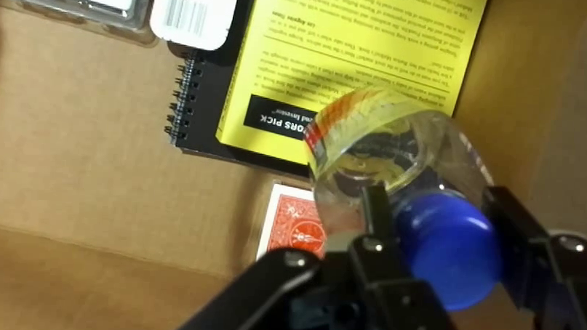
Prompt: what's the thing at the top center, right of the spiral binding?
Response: a yellow book

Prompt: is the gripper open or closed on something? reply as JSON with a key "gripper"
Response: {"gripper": "closed on an object"}

Prompt: Give me the depth of the yellow book located at [370, 6].
Response: Around 32 centimeters.

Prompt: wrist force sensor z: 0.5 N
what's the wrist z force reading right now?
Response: The wrist z force reads 0.5 N.

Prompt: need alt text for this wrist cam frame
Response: A robot gripper holds a clear bottle with a blue cap over a cardboard box containing a yellow book, a spiral notebook and a red-backed deck of cards.

